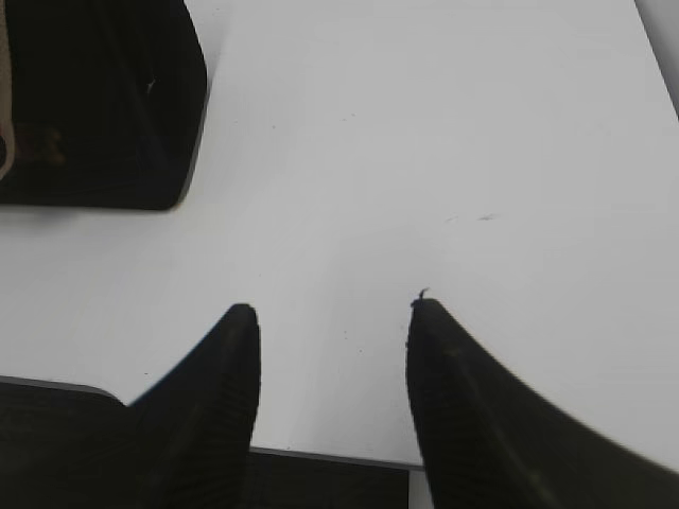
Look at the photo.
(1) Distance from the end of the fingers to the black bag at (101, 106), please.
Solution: I'd put it at 27.4 cm.
